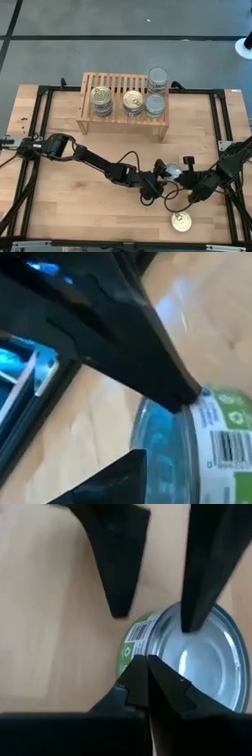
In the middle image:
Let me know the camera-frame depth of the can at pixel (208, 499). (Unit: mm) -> 102
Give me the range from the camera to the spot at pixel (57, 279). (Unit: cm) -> 11.0
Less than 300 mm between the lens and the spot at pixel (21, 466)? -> No.
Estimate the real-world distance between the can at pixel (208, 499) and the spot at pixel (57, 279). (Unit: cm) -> 7.9
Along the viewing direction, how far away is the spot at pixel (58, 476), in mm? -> 326
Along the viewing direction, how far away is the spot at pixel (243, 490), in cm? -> 10.6
